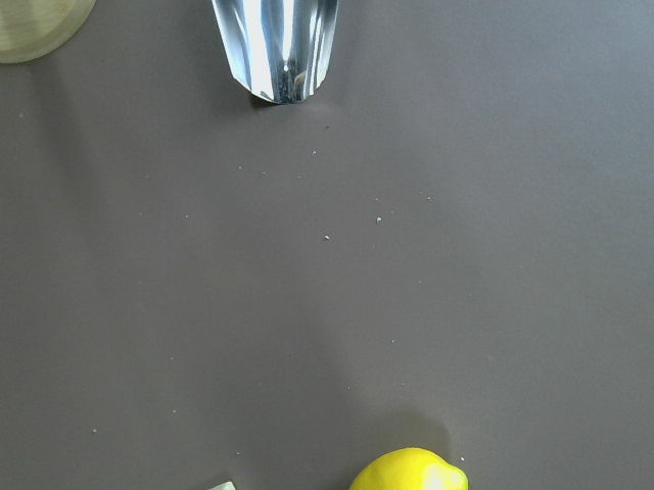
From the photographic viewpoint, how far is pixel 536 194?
329 mm

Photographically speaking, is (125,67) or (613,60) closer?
(613,60)

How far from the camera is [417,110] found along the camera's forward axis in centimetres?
33.9

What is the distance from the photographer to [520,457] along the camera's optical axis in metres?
0.327

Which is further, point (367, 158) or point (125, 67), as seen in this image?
point (125, 67)

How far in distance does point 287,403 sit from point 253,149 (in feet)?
0.621

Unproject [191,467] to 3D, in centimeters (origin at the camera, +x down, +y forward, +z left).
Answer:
(16.7, 35.3, 10.2)

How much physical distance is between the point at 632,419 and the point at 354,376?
191 mm

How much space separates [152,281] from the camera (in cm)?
35.8

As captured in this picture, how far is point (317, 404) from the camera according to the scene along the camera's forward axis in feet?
1.127

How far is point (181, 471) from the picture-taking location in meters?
0.354

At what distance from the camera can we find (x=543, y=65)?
0.330m

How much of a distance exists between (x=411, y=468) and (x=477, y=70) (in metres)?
0.270

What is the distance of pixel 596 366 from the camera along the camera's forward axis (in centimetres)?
32.3

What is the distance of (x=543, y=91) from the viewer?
329mm

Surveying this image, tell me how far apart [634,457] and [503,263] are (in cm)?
15.7

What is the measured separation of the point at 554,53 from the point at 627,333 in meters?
0.200

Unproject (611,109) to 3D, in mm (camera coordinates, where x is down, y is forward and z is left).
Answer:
(-92, 324, -195)

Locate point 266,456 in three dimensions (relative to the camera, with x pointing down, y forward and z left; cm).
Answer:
(15.7, 34.7, 4.6)

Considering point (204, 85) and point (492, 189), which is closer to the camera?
point (492, 189)

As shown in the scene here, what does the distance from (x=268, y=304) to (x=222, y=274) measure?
0.136 feet
